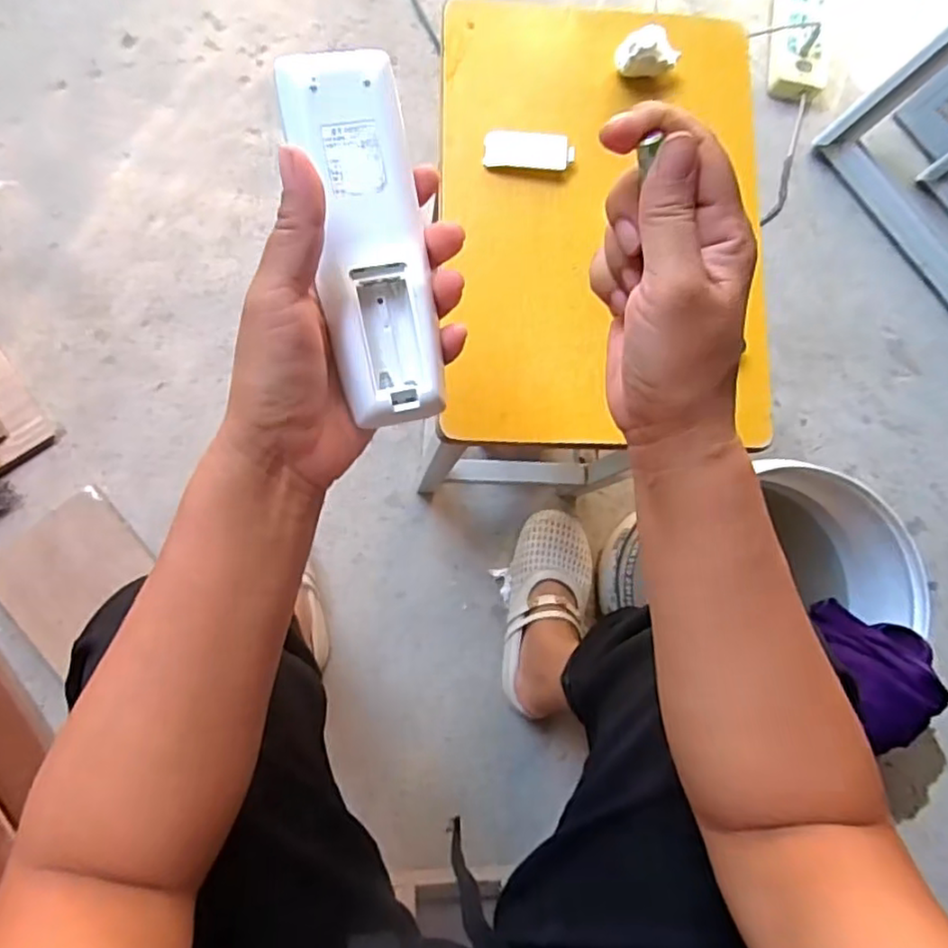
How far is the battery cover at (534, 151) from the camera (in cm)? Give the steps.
Opposite edges: (483, 149), (574, 153)
Real span across the line of sight ≈ 6.4 cm
Span in the image = sqrt((574 - 483)^2 + (153 - 149)^2) = 91 px
Focal length ≈ 650 px
Depth = focal length * real span / span in the image = 650 * 6.4 / 91 = 45.7 cm
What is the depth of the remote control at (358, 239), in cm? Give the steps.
Opposite edges: (326, 52), (404, 422)
Real span across the line of sight ≈ 16.5 cm
Span in the image = sqrt((404 - 326)^2 + (422 - 52)^2) = 378 px
Depth = focal length * real span / span in the image = 650 * 16.5 / 378 = 28.4 cm
